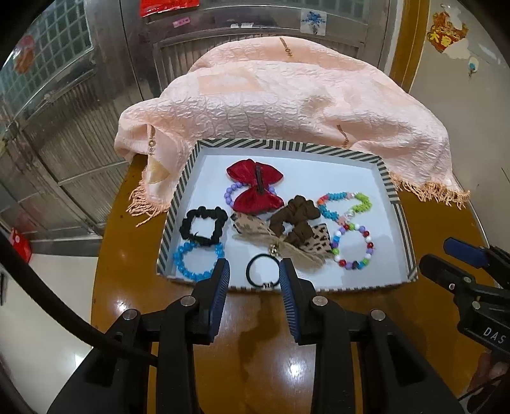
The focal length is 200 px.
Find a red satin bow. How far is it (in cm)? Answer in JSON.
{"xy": [255, 200], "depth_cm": 25.0}
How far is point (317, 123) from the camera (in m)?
0.316
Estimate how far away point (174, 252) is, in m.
0.233
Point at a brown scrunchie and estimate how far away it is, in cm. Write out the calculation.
Location: (300, 210)
Opposite edges: (284, 207), (310, 237)
Span in pixels = sqrt((310 - 284)^2 + (237 - 207)^2) = 40 px
Physical span ≈ 5.2 cm
Distance = focal length * physical span / span in pixels = 200 * 5.2 / 40 = 26.0 cm
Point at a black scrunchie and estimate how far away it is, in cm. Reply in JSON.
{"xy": [218, 214], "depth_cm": 25.3}
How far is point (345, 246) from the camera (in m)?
0.245
